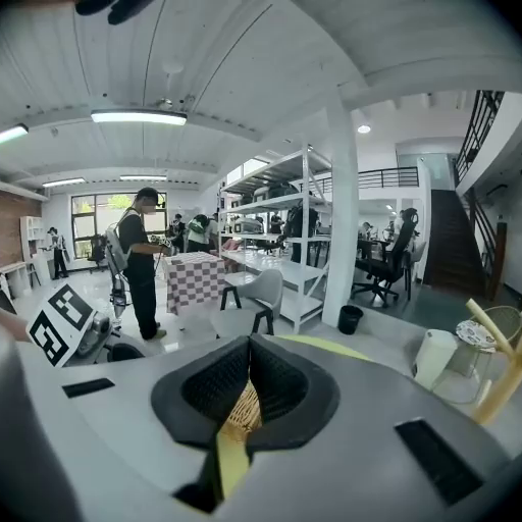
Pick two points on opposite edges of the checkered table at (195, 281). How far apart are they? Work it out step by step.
Physical span ≈ 63.8 cm
Opposite edges: (166, 285), (224, 279)
Span in the image = √((224 - 166)² + (285 - 279)²) = 58 px
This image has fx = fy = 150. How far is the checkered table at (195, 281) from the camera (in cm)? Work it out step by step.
Distance from the camera = focal length × physical span / span in the image = 150 × 63.8 / 58 = 165.0 cm
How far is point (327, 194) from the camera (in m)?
6.452
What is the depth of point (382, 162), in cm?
440.1
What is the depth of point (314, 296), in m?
2.066
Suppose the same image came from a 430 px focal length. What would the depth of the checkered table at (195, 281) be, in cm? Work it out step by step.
Distance from the camera = focal length × physical span / span in the image = 430 × 63.8 / 58 = 473.0 cm
